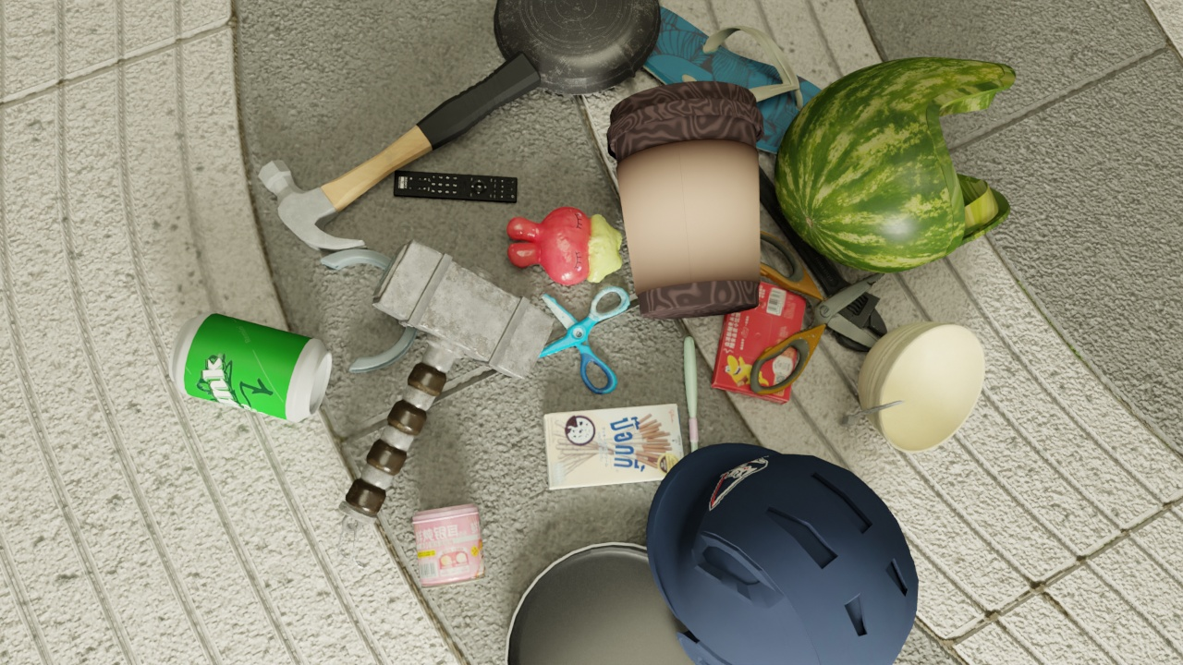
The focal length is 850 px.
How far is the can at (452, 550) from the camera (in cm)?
86.4
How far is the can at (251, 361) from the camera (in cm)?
86.6
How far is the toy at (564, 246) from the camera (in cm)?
95.7
